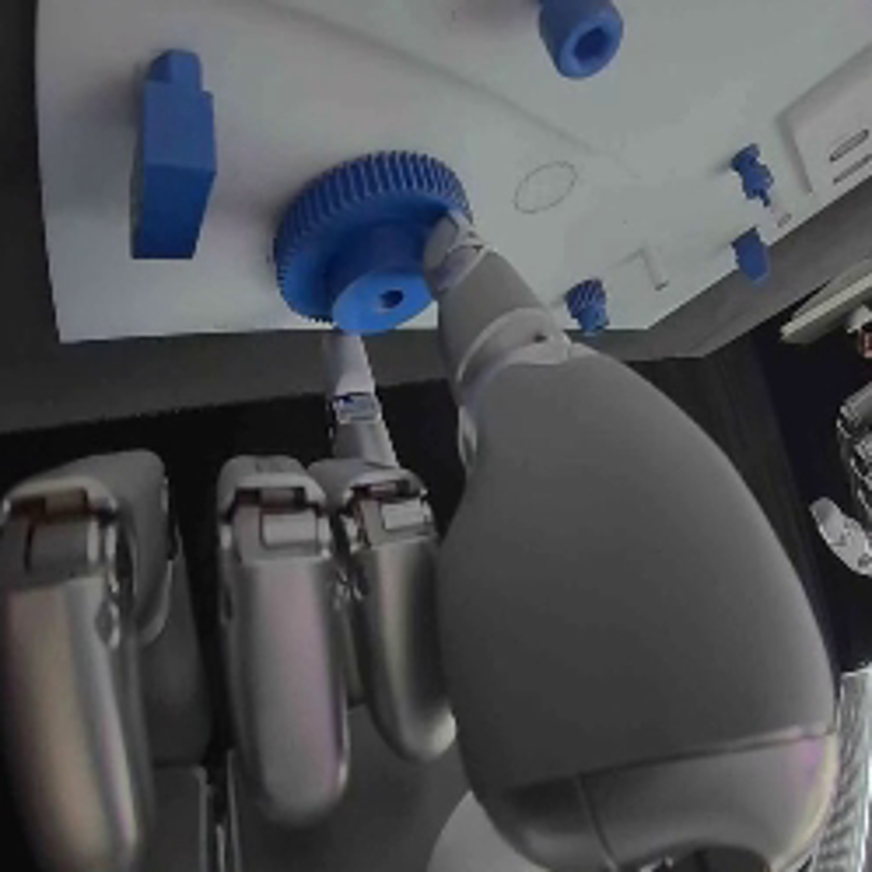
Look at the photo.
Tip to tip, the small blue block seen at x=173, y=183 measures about 31 mm.
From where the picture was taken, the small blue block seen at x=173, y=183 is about 62 mm away.
